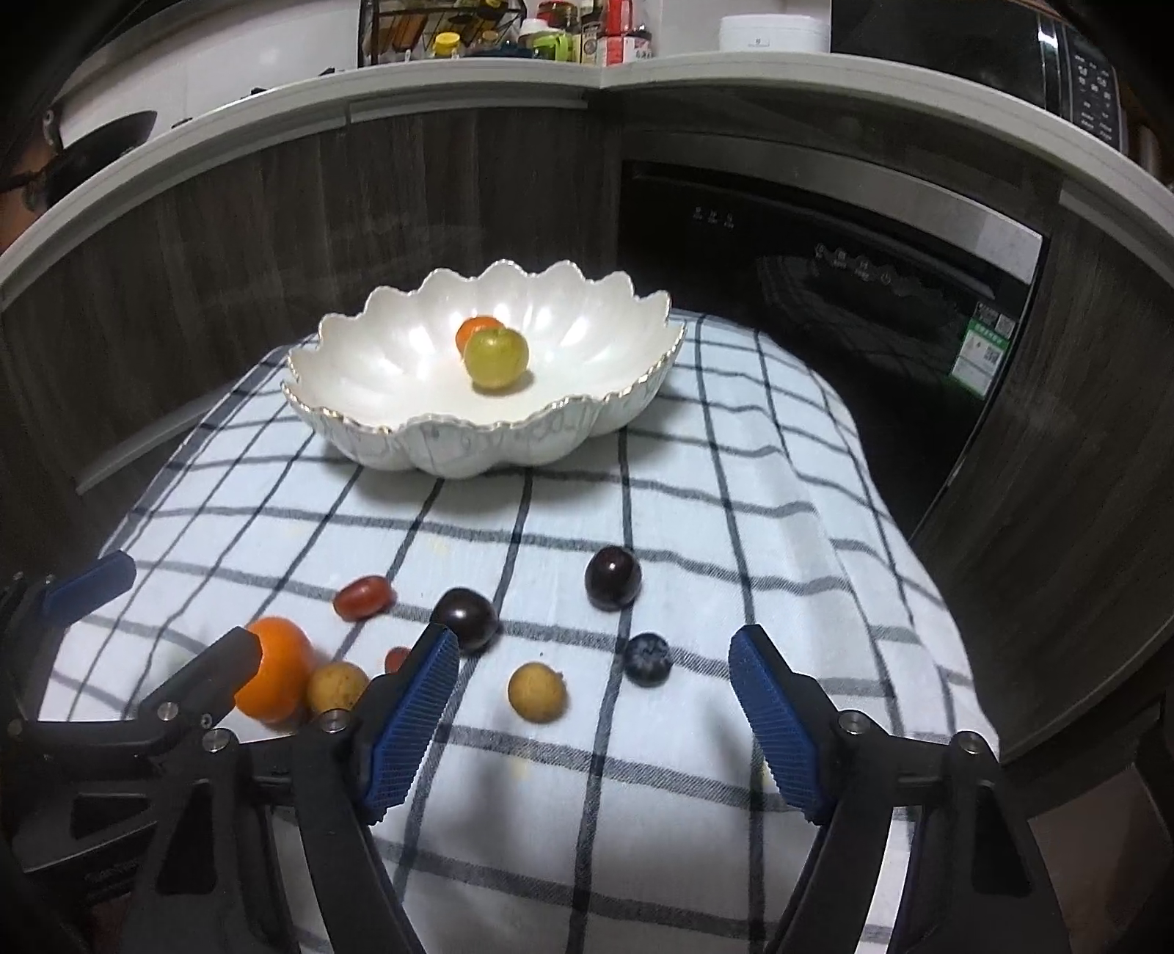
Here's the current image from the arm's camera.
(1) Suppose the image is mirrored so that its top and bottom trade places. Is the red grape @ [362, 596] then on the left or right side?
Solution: left
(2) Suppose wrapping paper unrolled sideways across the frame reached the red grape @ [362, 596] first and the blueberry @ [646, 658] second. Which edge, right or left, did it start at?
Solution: left
